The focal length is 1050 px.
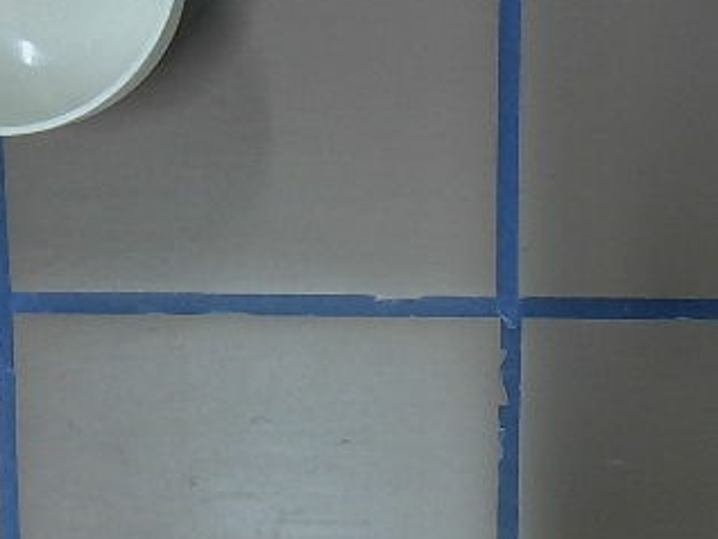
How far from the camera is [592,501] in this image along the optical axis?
487mm

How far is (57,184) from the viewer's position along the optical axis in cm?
51.8

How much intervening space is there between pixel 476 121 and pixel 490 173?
2.4 centimetres

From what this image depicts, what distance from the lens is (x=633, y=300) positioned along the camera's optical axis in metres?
0.482

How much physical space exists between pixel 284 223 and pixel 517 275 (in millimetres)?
112

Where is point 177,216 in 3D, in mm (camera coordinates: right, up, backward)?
(-84, 24, -510)

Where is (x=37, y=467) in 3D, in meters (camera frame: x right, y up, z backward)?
(-0.154, -0.096, -0.521)

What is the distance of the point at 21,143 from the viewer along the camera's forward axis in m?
0.520

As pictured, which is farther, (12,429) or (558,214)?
(12,429)

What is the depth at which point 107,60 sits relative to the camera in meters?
0.505

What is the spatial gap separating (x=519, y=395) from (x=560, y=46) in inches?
6.38

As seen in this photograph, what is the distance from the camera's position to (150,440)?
0.514 metres

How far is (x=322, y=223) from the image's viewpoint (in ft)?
1.644

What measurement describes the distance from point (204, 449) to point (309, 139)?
0.155m

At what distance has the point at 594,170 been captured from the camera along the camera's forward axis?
484mm

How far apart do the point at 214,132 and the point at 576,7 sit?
17.6 centimetres

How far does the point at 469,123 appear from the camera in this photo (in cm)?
49.1

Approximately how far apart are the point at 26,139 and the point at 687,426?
1.111 feet

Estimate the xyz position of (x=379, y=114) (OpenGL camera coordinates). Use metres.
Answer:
(0.010, 0.071, -0.496)

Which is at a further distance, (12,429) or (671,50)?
(12,429)
